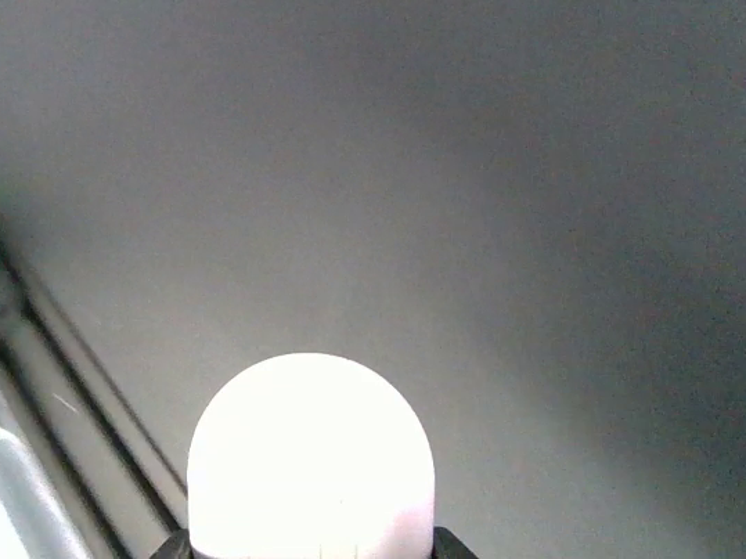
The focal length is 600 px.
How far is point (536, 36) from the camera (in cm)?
28.6
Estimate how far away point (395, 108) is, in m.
0.30
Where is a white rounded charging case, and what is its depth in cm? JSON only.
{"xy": [310, 455], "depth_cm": 8.3}
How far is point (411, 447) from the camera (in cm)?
8.7
